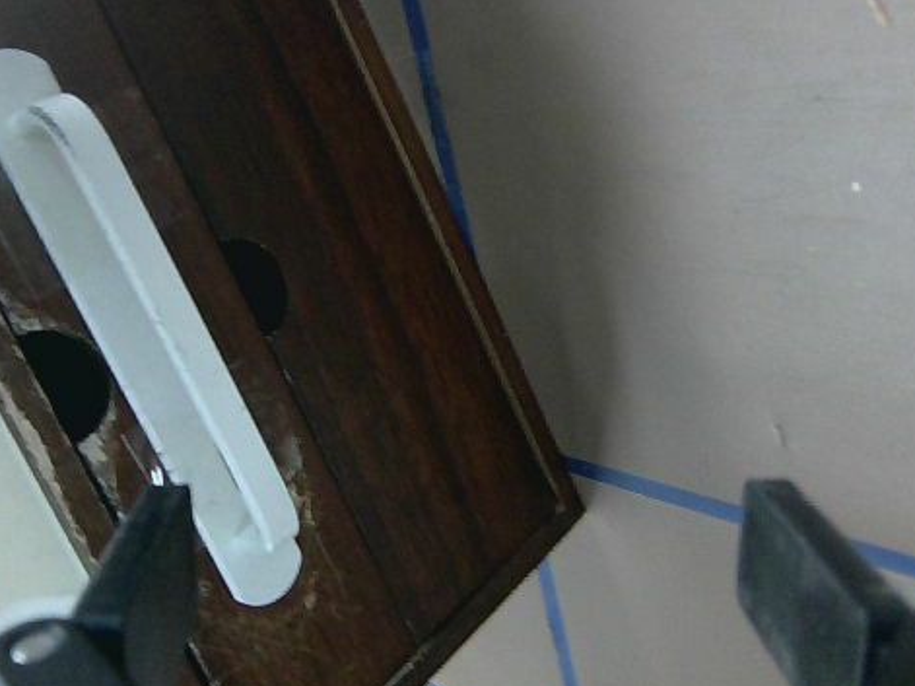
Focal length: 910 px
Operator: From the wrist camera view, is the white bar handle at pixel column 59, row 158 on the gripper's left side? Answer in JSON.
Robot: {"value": true}
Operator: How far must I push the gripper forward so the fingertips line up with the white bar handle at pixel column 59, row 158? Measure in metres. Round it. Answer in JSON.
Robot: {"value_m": 0.13}
